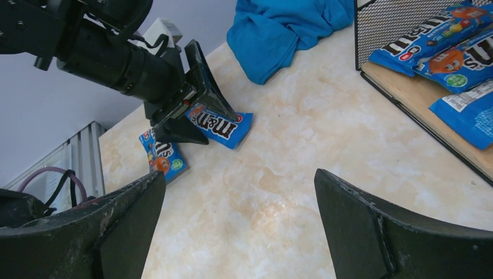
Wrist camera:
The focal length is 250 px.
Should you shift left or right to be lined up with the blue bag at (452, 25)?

Right.

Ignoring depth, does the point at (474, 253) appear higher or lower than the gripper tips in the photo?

Lower.

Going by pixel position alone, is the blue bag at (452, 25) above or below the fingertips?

Above.

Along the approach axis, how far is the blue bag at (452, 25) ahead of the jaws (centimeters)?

Around 19.8 centimetres.

